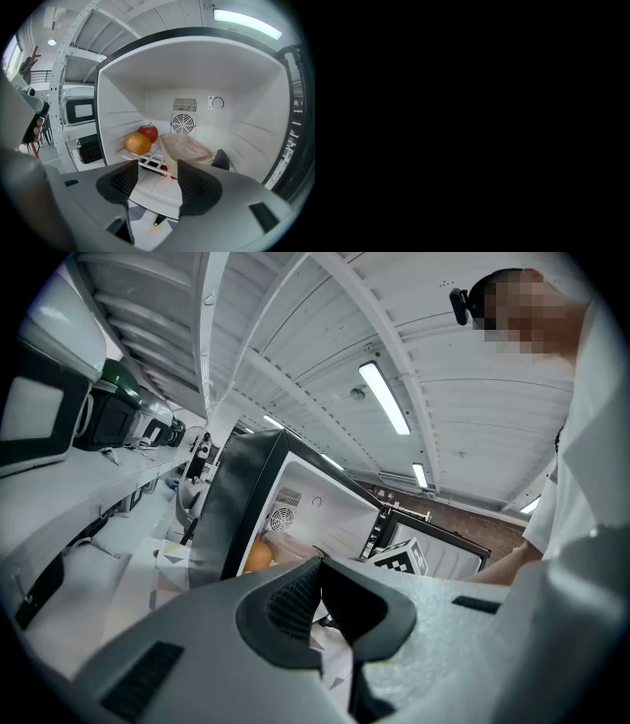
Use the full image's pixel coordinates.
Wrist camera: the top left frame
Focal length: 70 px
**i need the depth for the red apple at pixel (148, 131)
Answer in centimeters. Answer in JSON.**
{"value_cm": 26.7}

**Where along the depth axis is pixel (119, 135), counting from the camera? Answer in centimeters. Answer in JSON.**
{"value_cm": 22.2}

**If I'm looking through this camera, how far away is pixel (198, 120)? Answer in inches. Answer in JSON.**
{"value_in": 10.0}

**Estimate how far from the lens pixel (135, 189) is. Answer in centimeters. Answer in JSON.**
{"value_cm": 24.1}

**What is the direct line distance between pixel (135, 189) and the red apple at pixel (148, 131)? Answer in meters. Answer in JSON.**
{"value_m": 0.243}

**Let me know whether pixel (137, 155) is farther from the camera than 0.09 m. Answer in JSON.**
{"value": true}

